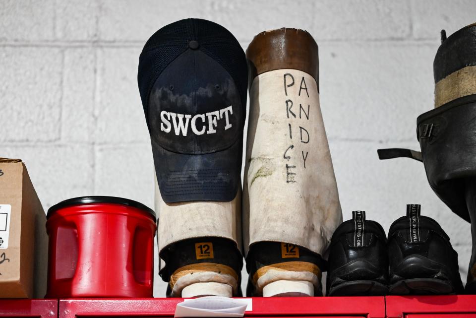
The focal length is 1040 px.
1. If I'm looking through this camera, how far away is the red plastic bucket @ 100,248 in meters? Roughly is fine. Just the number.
1.6
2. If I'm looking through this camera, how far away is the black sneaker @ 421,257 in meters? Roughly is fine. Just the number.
1.5
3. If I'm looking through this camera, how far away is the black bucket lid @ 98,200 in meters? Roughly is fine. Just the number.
1.6
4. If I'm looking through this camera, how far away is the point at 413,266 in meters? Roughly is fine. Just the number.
1.5
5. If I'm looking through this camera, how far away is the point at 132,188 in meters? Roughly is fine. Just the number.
2.1
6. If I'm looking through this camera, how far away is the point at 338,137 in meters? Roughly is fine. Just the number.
2.1
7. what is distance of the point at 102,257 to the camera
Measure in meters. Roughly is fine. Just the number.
1.6
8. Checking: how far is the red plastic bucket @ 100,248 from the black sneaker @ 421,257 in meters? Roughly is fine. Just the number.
0.5
